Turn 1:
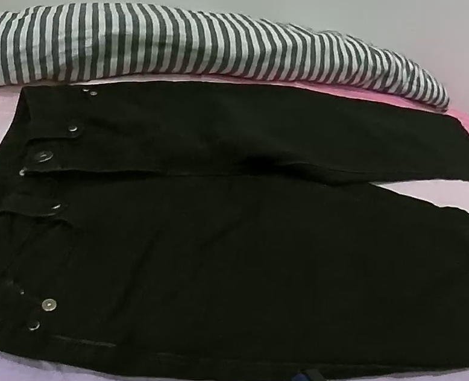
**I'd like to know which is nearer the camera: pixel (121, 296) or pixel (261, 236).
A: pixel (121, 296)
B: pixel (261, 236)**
A: pixel (121, 296)

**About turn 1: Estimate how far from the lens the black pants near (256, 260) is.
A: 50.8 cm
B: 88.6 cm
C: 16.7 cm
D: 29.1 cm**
D: 29.1 cm

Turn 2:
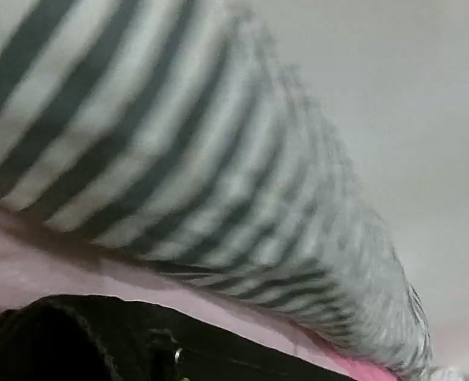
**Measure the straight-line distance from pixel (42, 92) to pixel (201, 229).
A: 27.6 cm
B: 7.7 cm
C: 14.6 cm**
B: 7.7 cm

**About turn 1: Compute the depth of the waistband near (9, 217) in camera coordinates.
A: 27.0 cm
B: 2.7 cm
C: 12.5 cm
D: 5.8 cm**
A: 27.0 cm

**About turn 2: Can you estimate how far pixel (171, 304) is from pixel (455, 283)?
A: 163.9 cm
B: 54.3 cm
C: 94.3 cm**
B: 54.3 cm

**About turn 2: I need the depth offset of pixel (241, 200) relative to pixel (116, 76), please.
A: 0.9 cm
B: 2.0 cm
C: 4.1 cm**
C: 4.1 cm

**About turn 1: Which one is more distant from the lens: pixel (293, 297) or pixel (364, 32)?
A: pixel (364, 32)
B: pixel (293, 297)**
A: pixel (364, 32)

